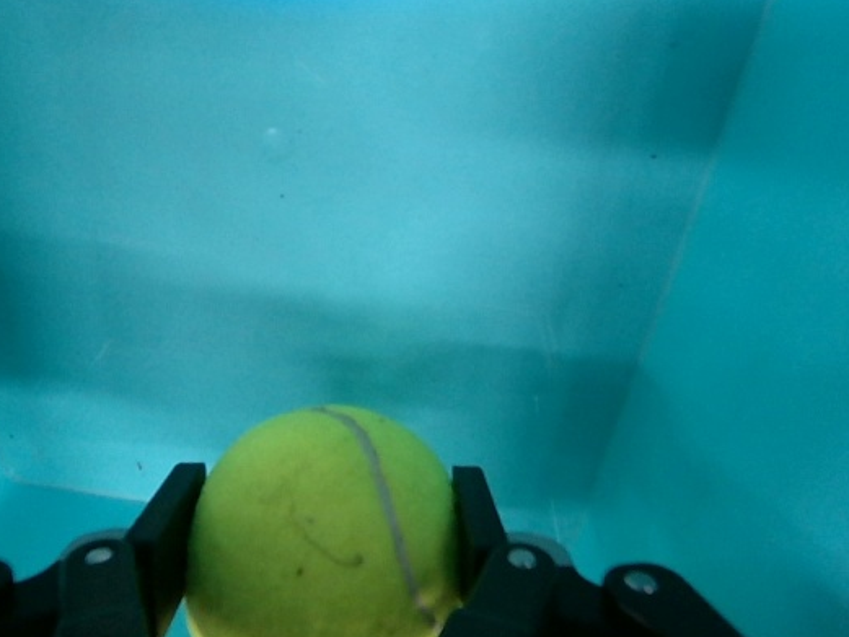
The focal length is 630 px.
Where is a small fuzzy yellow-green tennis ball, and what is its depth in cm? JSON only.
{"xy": [325, 540], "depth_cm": 12.1}
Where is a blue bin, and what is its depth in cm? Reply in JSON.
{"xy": [502, 162], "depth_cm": 16.0}
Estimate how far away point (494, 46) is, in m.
0.146
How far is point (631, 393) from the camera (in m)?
0.192
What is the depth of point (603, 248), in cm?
16.9
